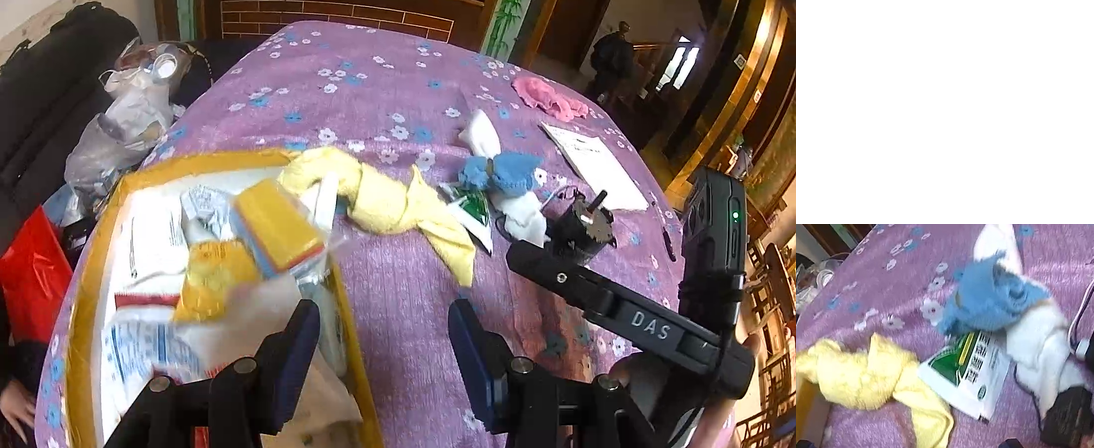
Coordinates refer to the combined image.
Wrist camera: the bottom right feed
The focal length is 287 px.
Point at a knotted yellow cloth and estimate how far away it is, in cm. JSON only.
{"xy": [875, 384], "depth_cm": 20.3}
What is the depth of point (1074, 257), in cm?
20.7
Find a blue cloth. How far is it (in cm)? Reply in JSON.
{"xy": [990, 303], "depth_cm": 15.1}
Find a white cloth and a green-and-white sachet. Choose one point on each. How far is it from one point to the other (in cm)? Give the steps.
White cloth: pixel (1036, 347), depth ≈ 14.4 cm
Green-and-white sachet: pixel (969, 374), depth ≈ 17.4 cm
Difference in the image plane ≈ 3.5 cm
Depth difference = 17.4 - 14.4 = 3.0 cm
Total distance = √(difference in the image plane² + depth difference²) = √(3.5² + 3.0²) = 4.6 cm
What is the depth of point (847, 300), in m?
0.41
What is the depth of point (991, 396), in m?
0.17
